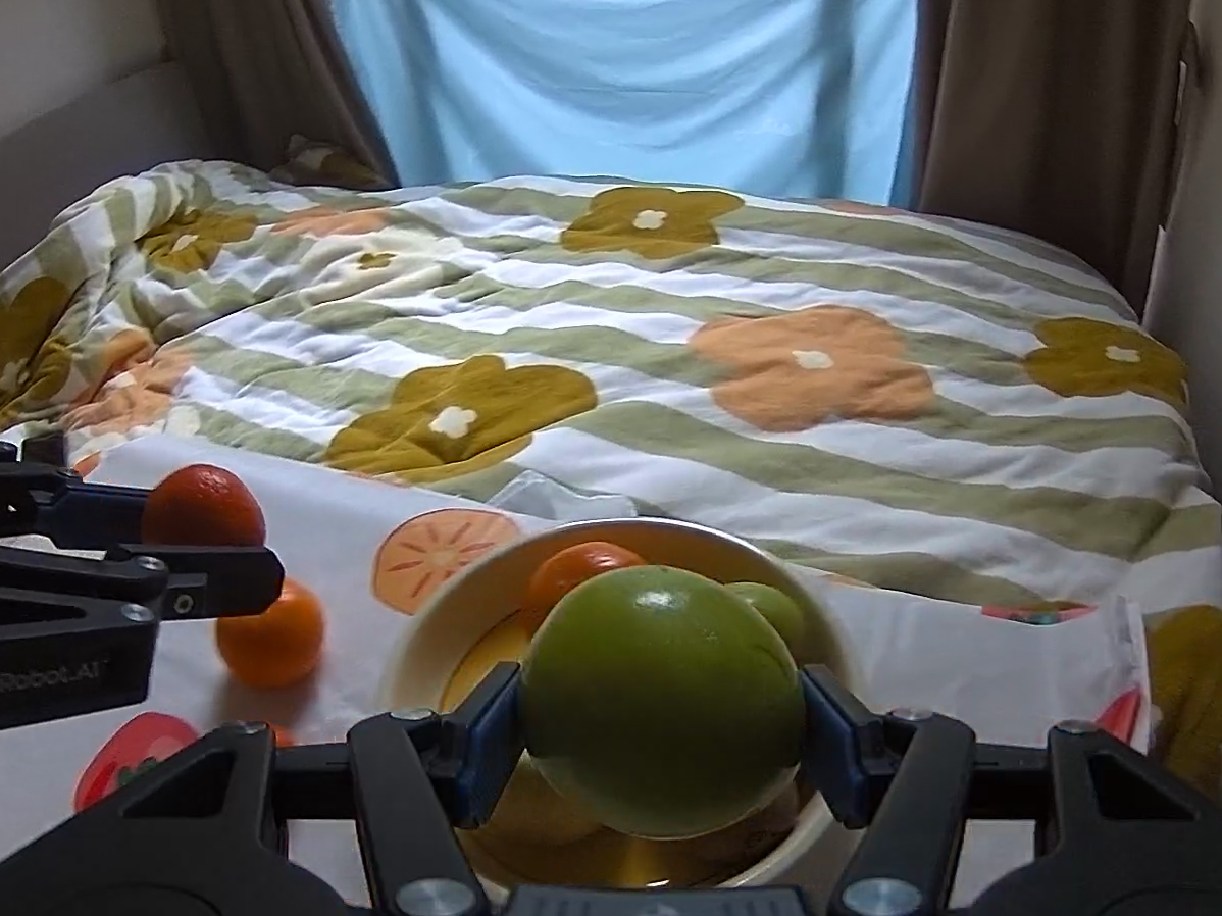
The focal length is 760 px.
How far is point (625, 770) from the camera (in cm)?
11.5
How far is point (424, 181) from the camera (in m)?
1.70
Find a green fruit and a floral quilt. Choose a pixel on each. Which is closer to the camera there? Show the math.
Green fruit: at (659, 693), depth ≈ 11.4 cm
Floral quilt: at (892, 398), depth ≈ 81.9 cm
Comparison: 11.4 < 81.9
Closer: green fruit
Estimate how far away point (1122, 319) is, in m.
0.95
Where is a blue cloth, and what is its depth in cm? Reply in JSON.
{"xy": [733, 44], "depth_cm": 135.0}
